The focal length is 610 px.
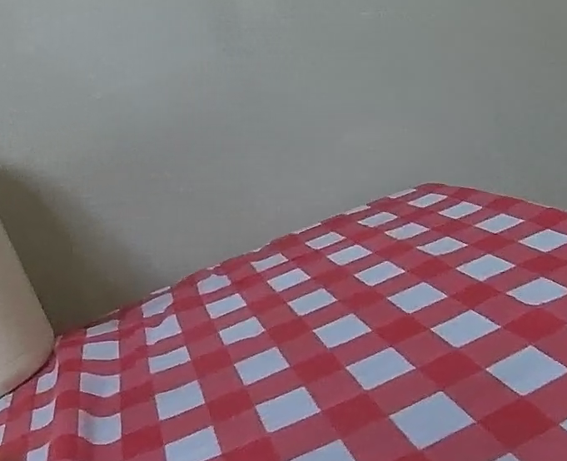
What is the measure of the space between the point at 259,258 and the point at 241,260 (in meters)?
0.02

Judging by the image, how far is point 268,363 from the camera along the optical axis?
1.262ft

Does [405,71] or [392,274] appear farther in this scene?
[405,71]

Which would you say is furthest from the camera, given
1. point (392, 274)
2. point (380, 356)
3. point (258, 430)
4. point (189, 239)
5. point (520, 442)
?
point (189, 239)

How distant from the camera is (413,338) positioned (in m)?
0.36

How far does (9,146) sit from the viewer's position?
0.58 metres

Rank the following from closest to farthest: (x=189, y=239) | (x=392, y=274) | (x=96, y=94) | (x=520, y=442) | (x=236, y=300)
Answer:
(x=520, y=442) → (x=392, y=274) → (x=236, y=300) → (x=96, y=94) → (x=189, y=239)

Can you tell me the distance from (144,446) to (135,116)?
1.213 feet

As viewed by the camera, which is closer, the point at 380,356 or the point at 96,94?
the point at 380,356

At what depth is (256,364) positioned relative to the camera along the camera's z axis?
0.39m

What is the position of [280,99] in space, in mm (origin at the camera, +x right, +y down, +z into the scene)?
(-4, -138, 644)

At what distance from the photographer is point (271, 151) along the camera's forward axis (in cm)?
65.0

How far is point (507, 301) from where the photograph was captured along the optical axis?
0.36 meters

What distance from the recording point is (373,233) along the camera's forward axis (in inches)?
22.07

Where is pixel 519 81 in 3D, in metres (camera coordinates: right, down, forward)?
(0.286, -0.194, 0.718)

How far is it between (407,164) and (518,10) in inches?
9.99

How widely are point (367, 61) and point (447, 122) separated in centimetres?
11.9

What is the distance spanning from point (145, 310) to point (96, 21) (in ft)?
0.96

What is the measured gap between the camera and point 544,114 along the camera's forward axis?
0.73 m

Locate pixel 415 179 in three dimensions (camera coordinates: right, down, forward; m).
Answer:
(0.148, -0.061, 0.698)

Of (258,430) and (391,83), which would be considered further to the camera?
(391,83)

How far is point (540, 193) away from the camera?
75.0 cm

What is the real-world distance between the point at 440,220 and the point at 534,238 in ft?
0.36
